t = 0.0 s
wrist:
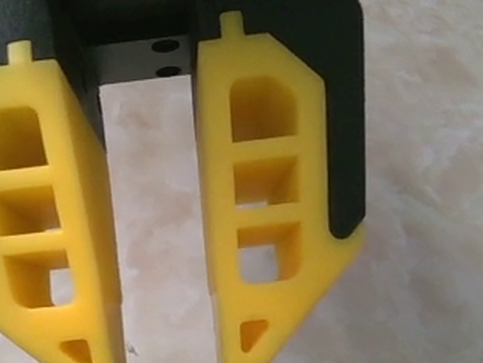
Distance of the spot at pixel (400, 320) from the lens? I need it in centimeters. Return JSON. {"estimate_cm": 31.9}
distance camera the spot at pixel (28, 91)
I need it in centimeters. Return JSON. {"estimate_cm": 9.4}
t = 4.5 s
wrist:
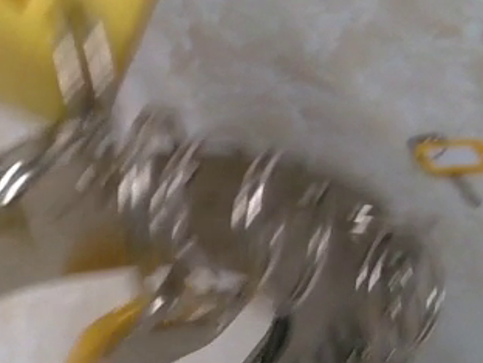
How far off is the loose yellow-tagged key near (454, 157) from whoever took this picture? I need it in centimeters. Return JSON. {"estimate_cm": 34.5}
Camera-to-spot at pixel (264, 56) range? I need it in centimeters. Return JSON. {"estimate_cm": 38.7}
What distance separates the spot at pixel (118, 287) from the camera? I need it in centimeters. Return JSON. {"estimate_cm": 26.4}
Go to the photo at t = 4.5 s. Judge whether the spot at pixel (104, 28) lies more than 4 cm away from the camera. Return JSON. {"estimate": true}
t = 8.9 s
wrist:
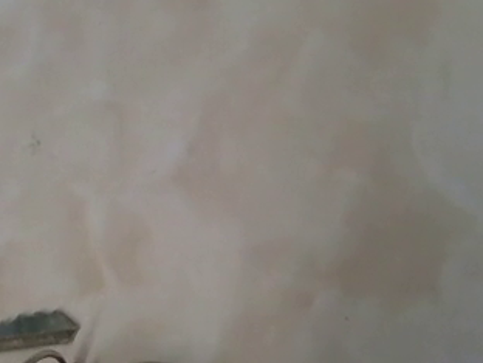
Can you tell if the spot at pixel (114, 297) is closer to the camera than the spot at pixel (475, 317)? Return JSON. {"estimate": true}
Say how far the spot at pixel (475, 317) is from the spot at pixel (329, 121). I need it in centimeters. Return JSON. {"estimate_cm": 4.8}
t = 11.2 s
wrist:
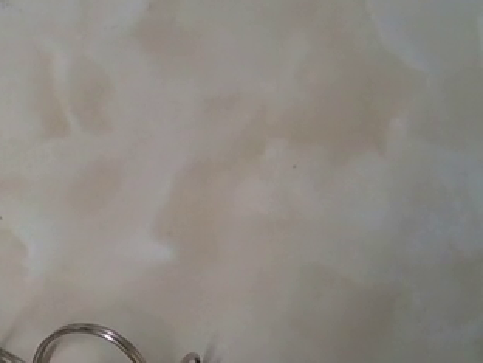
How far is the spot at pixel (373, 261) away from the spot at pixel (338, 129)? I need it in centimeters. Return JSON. {"estimate_cm": 2.8}
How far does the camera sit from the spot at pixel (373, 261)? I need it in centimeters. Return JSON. {"estimate_cm": 12.9}
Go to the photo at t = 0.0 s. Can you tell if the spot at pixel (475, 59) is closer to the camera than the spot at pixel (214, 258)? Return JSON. {"estimate": false}
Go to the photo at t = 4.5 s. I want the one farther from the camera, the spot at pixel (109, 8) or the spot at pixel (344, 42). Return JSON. {"estimate": "spot at pixel (344, 42)"}
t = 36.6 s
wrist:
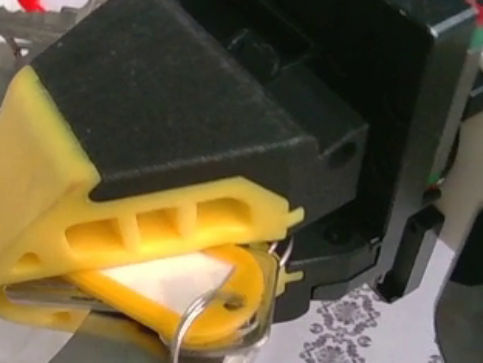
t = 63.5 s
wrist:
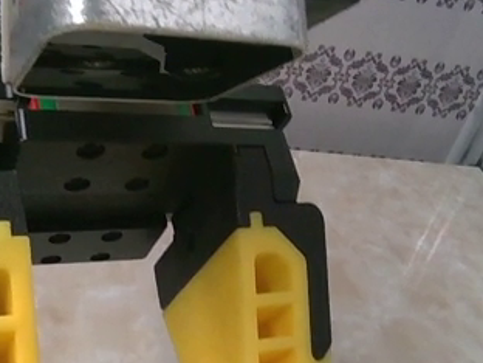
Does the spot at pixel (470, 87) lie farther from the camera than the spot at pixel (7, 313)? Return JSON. {"estimate": true}
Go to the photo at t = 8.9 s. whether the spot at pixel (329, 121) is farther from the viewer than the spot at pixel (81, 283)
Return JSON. {"estimate": true}
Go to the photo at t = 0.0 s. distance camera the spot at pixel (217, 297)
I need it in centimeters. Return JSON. {"estimate_cm": 10.3}
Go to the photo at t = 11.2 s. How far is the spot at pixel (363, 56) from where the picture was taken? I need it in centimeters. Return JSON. {"estimate_cm": 13.3}
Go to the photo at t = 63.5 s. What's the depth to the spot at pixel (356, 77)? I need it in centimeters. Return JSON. {"estimate_cm": 75.9}
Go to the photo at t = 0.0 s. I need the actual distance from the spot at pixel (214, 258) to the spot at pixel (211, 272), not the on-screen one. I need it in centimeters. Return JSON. {"estimate_cm": 0.7}
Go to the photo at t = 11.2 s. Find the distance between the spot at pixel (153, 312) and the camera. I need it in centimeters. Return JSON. {"estimate_cm": 11.5}
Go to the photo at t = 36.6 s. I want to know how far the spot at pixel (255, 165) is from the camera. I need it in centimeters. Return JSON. {"estimate_cm": 9.9}
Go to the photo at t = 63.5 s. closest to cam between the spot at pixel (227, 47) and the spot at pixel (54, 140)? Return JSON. {"estimate": "spot at pixel (227, 47)"}
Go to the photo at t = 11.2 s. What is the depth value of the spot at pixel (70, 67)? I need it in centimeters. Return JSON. {"estimate_cm": 11.5}
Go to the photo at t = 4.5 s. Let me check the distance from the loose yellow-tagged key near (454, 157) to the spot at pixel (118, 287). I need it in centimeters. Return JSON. {"estimate_cm": 19.6}
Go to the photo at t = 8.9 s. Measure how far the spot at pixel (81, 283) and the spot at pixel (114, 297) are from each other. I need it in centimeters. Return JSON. {"estimate_cm": 0.6}
